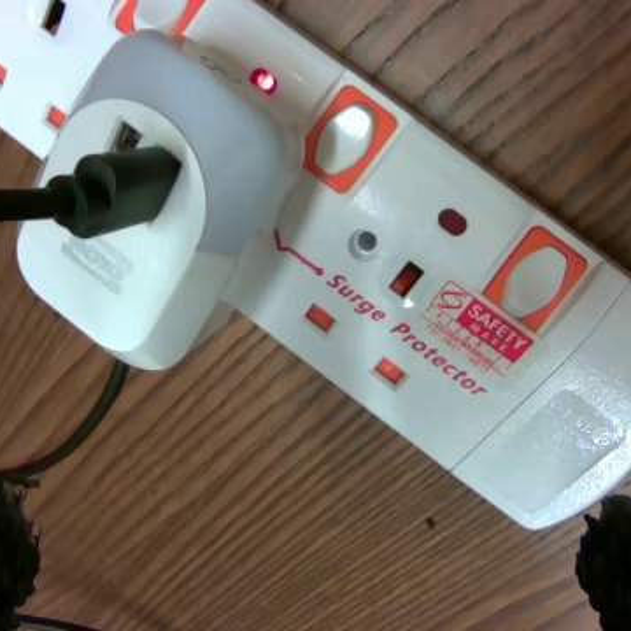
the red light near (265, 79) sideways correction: 1.3 cm left
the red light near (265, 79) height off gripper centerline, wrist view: 6.6 cm up
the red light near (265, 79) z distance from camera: 13.1 cm
